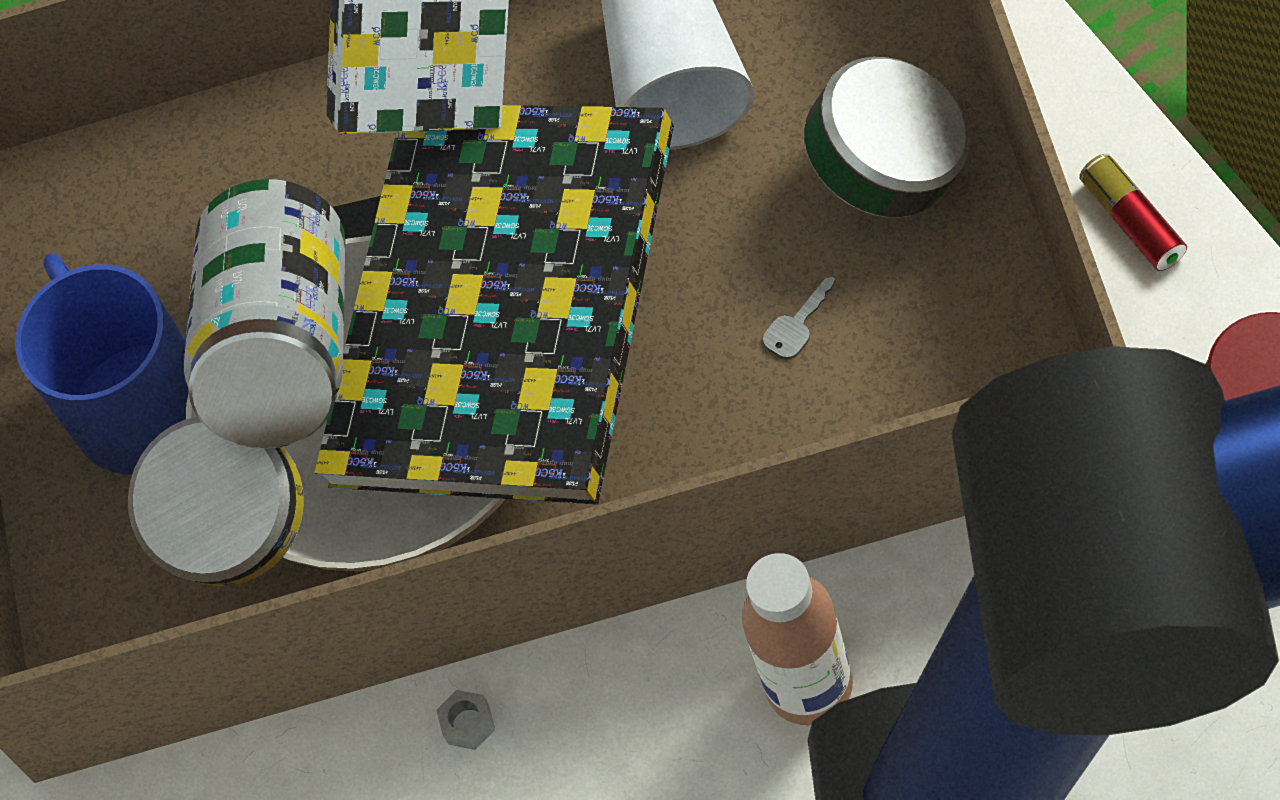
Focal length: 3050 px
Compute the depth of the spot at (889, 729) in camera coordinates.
1.32 meters
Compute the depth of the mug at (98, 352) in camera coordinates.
1.70 meters
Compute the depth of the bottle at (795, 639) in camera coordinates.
1.46 meters
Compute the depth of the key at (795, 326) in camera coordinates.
1.65 meters
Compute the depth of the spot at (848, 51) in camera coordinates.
1.72 meters
